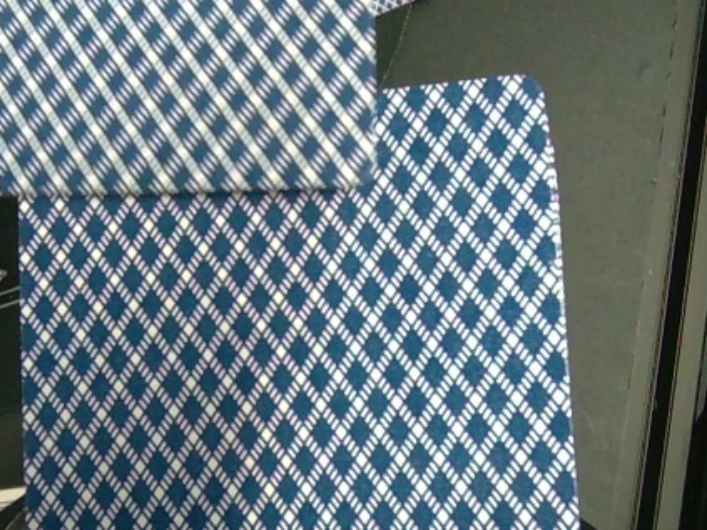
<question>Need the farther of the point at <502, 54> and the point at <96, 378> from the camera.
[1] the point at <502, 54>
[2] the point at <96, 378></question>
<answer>[1] the point at <502, 54></answer>
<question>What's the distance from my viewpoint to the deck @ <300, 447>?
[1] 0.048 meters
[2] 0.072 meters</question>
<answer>[2] 0.072 meters</answer>
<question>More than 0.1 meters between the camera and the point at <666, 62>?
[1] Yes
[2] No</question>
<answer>[1] Yes</answer>
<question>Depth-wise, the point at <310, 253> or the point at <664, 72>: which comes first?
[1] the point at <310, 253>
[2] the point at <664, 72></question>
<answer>[1] the point at <310, 253></answer>
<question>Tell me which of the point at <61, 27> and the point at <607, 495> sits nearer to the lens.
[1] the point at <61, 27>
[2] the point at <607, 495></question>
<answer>[1] the point at <61, 27></answer>
